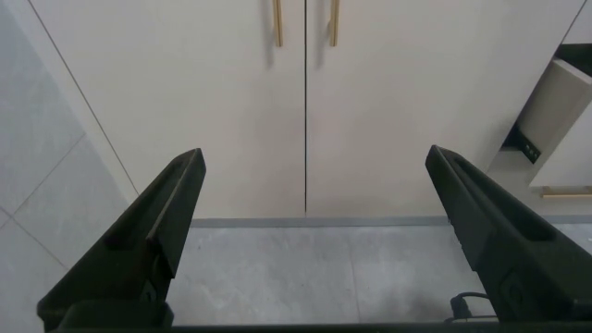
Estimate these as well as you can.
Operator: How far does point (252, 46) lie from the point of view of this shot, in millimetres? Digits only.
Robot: 465
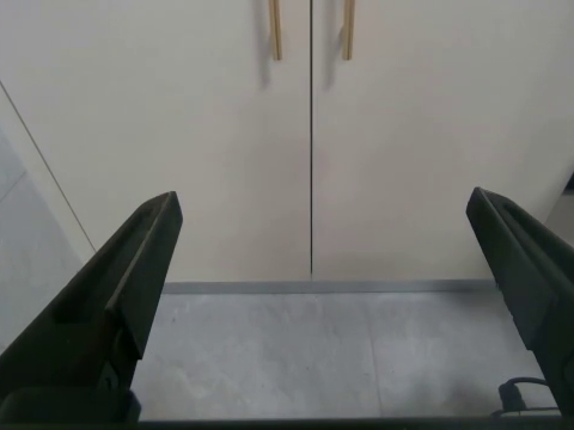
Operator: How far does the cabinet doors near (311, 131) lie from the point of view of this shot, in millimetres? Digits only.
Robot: 535
